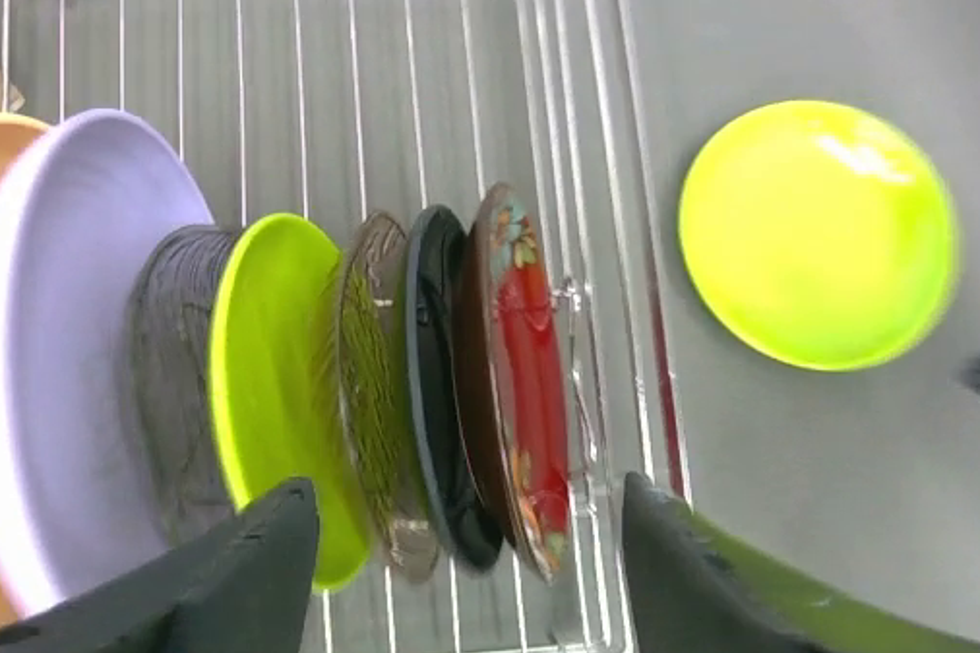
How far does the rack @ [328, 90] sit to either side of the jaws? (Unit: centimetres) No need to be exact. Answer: Just about 8 cm to the left.
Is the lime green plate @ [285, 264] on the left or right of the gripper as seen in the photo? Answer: Should be left.
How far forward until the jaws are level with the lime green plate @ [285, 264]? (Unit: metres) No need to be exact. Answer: Estimated 0.15 m.
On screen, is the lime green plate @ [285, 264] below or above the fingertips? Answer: In the picture, the lime green plate @ [285, 264] is above the fingertips.
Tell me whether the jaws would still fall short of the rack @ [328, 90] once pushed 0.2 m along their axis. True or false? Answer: true
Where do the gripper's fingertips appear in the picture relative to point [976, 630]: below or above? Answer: In the picture, the gripper's fingertips are above point [976, 630].
